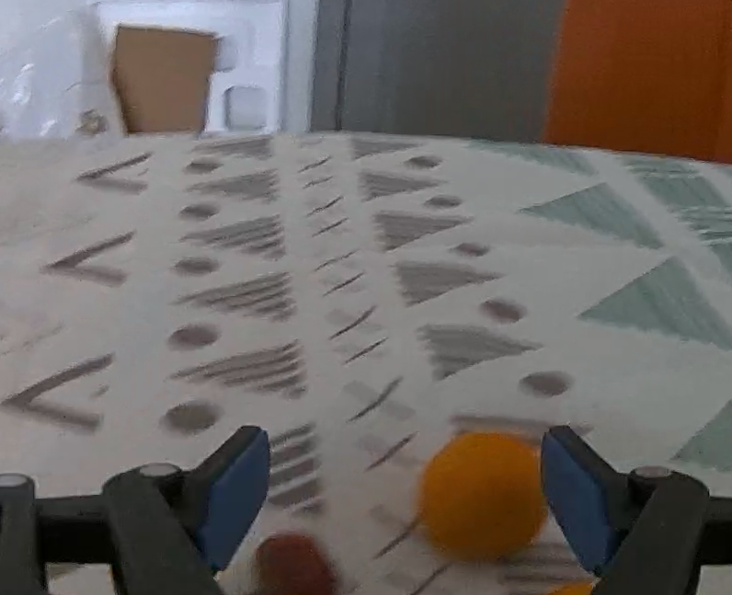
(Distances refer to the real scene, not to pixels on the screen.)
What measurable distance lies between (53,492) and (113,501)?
0.126m

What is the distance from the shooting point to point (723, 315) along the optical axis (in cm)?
29.2

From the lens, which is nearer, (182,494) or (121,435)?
(182,494)

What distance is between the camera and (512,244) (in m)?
0.327

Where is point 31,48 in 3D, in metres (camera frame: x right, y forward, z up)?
(-0.735, 1.292, 0.532)

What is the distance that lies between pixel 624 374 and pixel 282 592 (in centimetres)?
16.1

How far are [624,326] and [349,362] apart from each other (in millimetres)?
122

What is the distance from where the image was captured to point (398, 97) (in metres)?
1.611

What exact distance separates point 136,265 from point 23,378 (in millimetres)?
80

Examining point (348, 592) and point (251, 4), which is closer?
point (348, 592)

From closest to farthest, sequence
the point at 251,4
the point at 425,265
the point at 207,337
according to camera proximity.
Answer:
the point at 207,337
the point at 425,265
the point at 251,4

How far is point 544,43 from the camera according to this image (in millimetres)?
1551

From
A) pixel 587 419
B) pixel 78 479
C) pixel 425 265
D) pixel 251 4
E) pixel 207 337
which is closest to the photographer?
pixel 78 479

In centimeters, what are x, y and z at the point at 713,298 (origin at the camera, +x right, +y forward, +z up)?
(16.9, 30.4, -0.1)

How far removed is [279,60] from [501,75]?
540 mm

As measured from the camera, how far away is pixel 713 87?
2.179 ft

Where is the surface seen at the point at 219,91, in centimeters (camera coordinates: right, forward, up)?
(-35.0, 154.2, 48.2)

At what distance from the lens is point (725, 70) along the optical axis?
2.176 feet

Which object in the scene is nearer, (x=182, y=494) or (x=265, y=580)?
(x=182, y=494)

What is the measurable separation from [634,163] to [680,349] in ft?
0.637

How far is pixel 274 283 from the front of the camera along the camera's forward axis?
28.8 centimetres

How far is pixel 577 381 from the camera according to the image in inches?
9.85

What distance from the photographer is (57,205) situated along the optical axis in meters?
0.331
